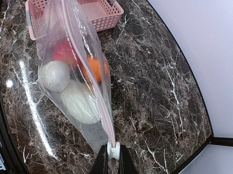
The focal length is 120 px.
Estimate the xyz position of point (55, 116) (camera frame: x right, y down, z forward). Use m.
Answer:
(-0.160, 0.083, 0.316)

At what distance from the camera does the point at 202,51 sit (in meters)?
0.40

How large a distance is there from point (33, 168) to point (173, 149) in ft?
1.53

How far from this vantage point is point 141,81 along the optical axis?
1.309ft

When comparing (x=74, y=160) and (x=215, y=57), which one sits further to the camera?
(x=215, y=57)

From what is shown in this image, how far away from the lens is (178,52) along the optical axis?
0.47m

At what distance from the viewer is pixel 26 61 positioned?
0.33 metres

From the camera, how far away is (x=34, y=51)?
0.34 meters

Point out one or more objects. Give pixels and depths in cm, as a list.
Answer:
- small white slider [113, 151]: 8.2 cm

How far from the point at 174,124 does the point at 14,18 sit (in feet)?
2.46

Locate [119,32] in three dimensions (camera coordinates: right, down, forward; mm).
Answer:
(22, -199, 425)

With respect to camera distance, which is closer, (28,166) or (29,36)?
(28,166)

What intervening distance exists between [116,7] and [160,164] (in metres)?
0.55

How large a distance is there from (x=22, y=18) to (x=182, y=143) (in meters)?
0.79

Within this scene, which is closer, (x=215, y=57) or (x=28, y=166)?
(x=28, y=166)

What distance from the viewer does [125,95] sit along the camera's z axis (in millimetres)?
375

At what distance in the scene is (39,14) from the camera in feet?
1.19

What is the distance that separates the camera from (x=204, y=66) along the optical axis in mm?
424
